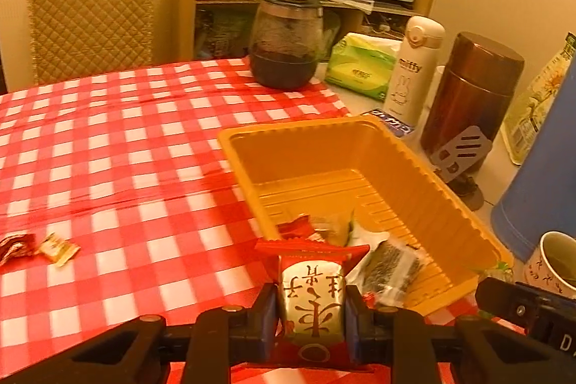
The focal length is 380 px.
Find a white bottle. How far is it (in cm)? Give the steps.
Position in the image: (416, 68)
Edge pixels: (394, 65), (432, 78)
Apparent size = √((432 − 394)² + (78 − 65)²) = 40 px
Real size ≈ 6.4 cm
Distance from the camera = focal length × real size ÷ apparent size = 380 × 6.4 ÷ 40 = 60.8 cm
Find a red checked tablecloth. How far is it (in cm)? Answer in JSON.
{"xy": [94, 164], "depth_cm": 42.4}
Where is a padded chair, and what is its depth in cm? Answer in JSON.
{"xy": [91, 12], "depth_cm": 93.9}
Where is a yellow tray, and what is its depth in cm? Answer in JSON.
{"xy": [372, 164], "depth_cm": 48.0}
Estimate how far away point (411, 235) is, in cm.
42.3
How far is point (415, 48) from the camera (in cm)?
53.9
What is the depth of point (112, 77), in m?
0.604
